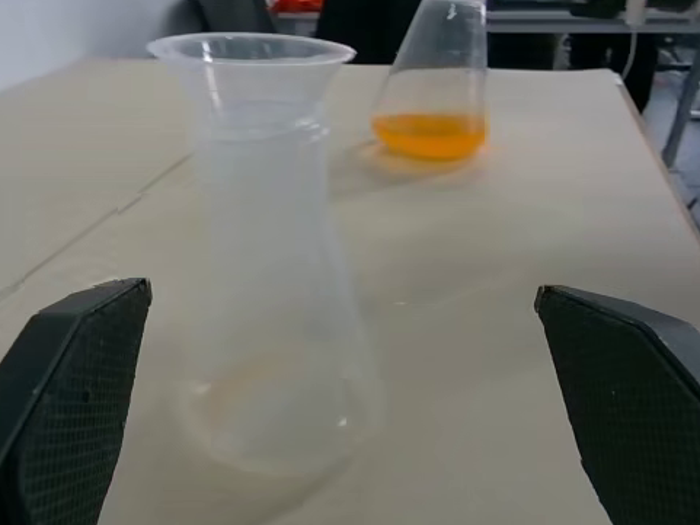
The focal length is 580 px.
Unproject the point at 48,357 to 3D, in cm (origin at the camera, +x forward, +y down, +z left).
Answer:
(6.4, 1.1, 3.5)

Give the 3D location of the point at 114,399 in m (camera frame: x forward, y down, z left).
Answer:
(0.080, 0.020, 0.034)

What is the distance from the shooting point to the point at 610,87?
0.666 m

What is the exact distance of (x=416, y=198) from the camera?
1.409 feet

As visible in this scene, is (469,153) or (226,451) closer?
(226,451)

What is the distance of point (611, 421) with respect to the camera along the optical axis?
81 millimetres

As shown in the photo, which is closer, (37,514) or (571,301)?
(37,514)

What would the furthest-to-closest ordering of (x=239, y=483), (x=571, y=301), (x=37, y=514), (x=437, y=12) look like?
(x=437, y=12), (x=239, y=483), (x=571, y=301), (x=37, y=514)

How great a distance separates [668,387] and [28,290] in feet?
1.137

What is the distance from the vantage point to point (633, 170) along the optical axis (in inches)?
18.41

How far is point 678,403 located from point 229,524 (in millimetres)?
166

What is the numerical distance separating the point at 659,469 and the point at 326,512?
15.0 cm

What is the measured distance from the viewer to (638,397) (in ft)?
0.247

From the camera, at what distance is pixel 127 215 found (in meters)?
0.415

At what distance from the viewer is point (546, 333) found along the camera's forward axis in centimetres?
10.2

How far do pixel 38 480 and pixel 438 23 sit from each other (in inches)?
15.69

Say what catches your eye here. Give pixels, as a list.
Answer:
- bottle (277, 349)
- clear funnel (249, 58)

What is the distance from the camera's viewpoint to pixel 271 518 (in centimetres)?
19.6
